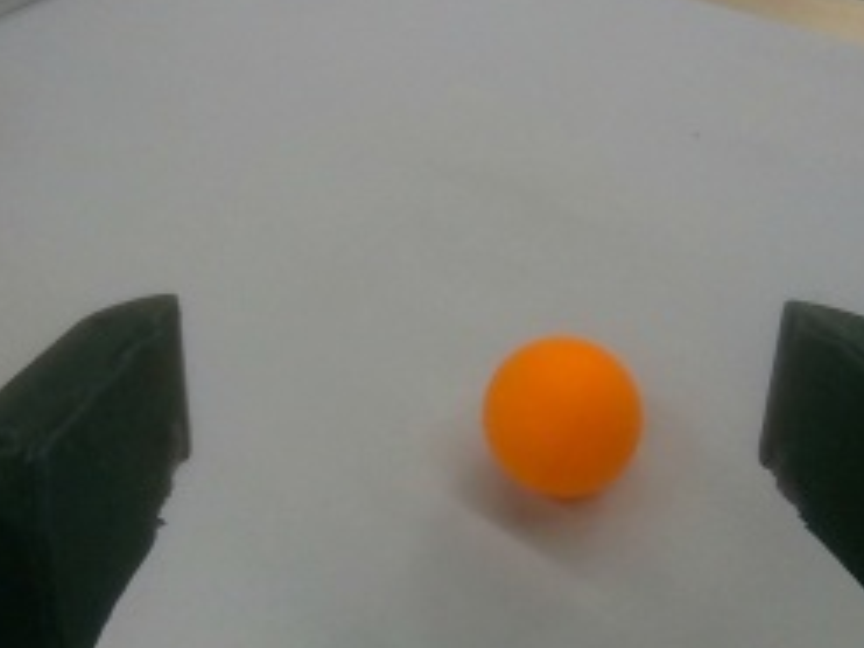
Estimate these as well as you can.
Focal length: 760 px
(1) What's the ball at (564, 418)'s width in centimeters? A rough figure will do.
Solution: About 4cm.
